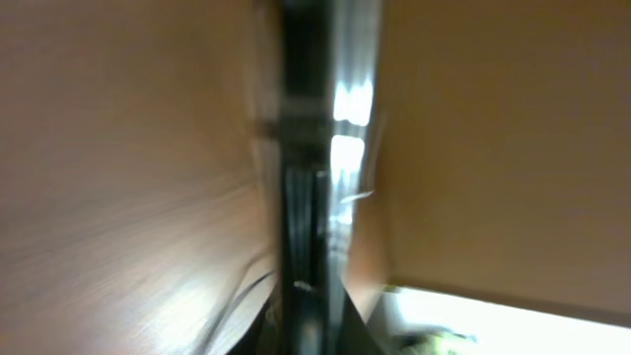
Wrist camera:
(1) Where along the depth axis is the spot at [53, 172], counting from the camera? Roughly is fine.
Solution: approximately 8 inches
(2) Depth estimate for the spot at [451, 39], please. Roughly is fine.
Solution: approximately 27 inches
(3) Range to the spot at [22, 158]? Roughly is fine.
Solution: approximately 7 inches
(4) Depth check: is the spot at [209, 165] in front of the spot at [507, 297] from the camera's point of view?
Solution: yep
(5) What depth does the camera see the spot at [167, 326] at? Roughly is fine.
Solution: approximately 11 inches
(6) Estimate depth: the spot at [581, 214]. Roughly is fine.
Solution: approximately 24 inches
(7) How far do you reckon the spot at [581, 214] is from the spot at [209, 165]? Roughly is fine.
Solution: approximately 27 inches
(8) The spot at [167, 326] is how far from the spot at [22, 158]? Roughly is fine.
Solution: approximately 7 inches
